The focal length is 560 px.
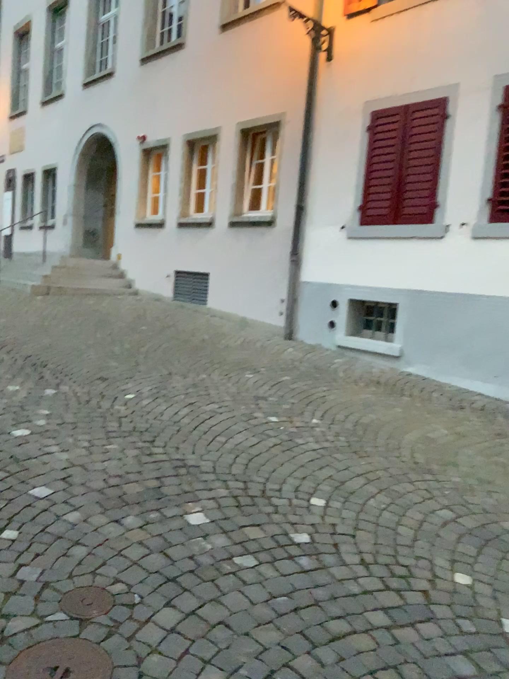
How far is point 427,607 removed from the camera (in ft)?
7.24

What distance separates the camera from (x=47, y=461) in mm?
3029

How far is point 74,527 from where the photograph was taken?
2.43 meters

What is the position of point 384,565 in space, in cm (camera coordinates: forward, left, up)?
(247, -58, -102)

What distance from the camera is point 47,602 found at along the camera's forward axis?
1.95 m

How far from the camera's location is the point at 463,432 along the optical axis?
4434mm

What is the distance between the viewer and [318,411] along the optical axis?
15.2ft

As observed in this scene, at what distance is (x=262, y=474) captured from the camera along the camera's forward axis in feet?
10.8

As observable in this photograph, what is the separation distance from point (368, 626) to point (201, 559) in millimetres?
701

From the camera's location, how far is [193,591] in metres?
2.11

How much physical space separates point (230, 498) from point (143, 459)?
2.09ft

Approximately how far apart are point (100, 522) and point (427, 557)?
4.89 feet

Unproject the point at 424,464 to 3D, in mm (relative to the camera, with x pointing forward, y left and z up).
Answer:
(3723, -1130, -874)

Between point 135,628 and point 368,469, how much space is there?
2.00 metres

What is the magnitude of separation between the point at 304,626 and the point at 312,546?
0.55 metres

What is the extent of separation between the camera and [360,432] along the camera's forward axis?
4227mm

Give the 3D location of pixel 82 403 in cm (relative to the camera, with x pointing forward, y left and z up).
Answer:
(411, 125, -52)
